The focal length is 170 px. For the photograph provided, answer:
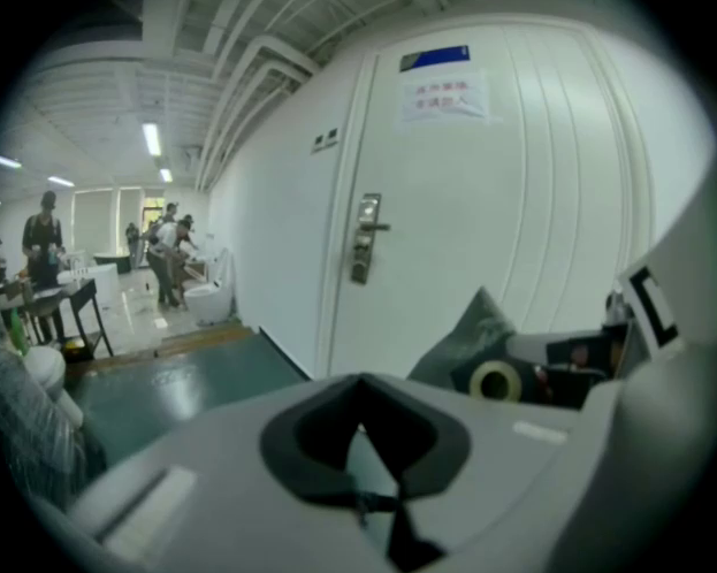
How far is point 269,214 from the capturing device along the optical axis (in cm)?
119.0

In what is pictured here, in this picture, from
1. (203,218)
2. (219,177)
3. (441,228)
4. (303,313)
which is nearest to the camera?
(441,228)

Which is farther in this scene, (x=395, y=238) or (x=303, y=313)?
(x=303, y=313)

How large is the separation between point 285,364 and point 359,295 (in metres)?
0.982

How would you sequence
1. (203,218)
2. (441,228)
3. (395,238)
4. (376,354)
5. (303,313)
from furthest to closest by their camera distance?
(203,218) → (303,313) → (376,354) → (395,238) → (441,228)

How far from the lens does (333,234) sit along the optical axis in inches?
28.73

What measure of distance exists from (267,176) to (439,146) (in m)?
1.357

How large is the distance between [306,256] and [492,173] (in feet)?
2.832

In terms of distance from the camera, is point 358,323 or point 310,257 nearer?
point 358,323

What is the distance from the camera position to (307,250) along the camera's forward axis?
35.48 inches

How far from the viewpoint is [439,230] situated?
468mm

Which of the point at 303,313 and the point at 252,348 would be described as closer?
the point at 303,313

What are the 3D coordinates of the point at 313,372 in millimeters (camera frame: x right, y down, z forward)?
(-286, 549, 1017)

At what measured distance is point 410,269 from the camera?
54.2cm

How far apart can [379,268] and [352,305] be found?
20.1 centimetres

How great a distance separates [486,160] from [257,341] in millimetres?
1903

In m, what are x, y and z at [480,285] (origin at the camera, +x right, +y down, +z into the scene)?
(0.332, -0.002, 0.417)

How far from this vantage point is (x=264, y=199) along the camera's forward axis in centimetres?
125.3

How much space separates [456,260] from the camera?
45.0 centimetres

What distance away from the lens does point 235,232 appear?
1.926 m

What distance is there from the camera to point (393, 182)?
533mm

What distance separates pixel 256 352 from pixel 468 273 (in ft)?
5.166

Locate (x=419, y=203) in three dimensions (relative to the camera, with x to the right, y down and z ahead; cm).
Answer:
(18.9, -25.9, 49.2)
